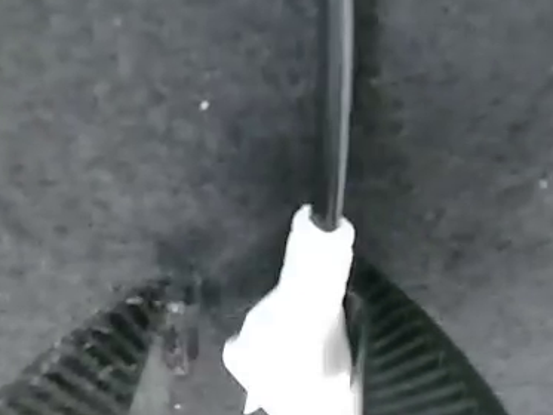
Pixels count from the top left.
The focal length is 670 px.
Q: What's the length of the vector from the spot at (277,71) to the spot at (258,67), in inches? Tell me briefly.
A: The Euclidean distance from the spot at (277,71) to the spot at (258,67) measures 0.1 in.
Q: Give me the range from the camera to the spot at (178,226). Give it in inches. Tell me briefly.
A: The camera is separated from the spot at (178,226) by 4.4 in.
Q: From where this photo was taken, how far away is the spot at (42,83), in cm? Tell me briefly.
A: The depth of the spot at (42,83) is 9.3 cm.
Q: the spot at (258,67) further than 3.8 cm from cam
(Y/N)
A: Y
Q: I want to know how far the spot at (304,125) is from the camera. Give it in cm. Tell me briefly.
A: The estimated depth of the spot at (304,125) from the camera is 9.8 cm.
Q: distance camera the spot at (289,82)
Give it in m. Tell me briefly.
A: Looking through the camera, the spot at (289,82) is about 0.092 m away.
